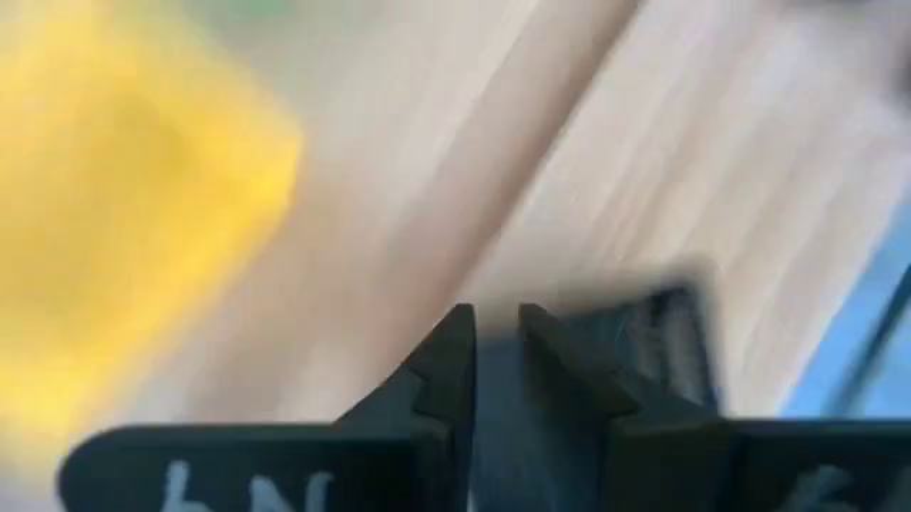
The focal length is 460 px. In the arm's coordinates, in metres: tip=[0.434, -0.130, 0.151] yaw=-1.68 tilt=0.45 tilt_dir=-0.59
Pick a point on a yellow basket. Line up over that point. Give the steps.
Yellow basket: at (153, 147)
Where the gripper would land: (410, 297)
Offset right in the picture ≈ -0.136 m
Offset up in the picture ≈ 0.080 m
Picture right, in the arm's axes = (cos(yaw), sin(yaw)) = (cos(-1.68), sin(-1.68)) = (-0.109, -0.994)
Picture up, in the arm's axes = (-sin(yaw), cos(yaw)) = (0.994, -0.109)
Move = offset right × picture right + offset up × picture up = -0.136 × (-0.109, -0.994) + 0.080 × (0.994, -0.109) = (0.094, 0.126) m
Target = tip + move = (0.434, -0.130) + (0.094, 0.126) = (0.528, -0.004) m
Length of the move = √(0.094² + 0.126²) = 0.157 m
Lined up before the move (within 0.02 m)? 0.157 ≥ 0.02, so no
